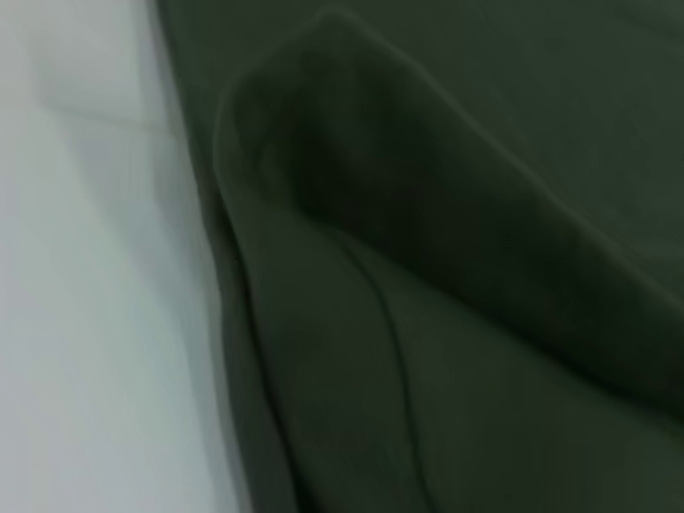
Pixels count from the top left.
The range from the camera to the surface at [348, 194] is 28.7 cm.
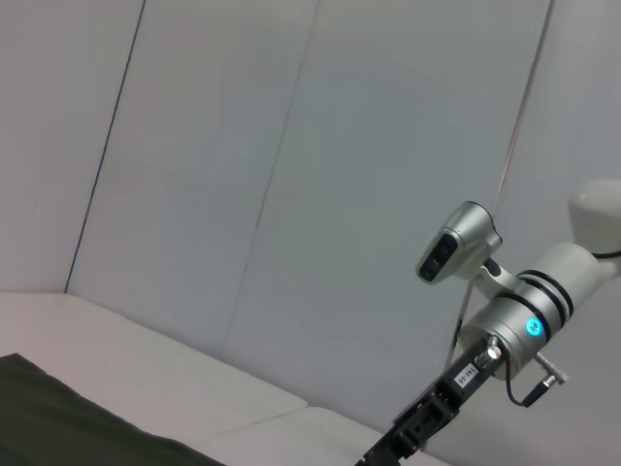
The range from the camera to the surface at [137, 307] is 114.1 cm.
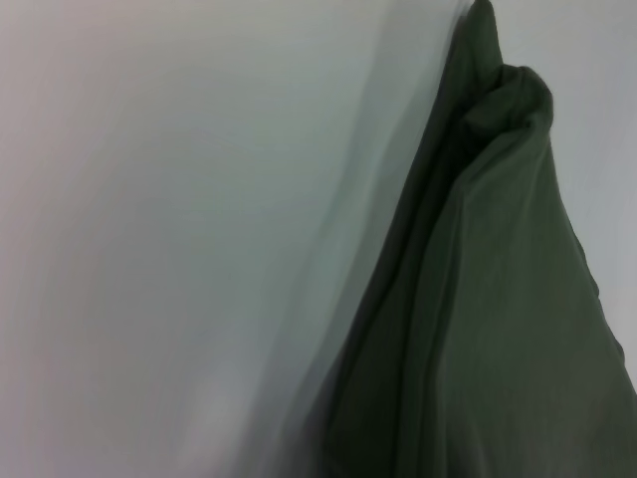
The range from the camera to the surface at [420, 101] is 21.7 cm.
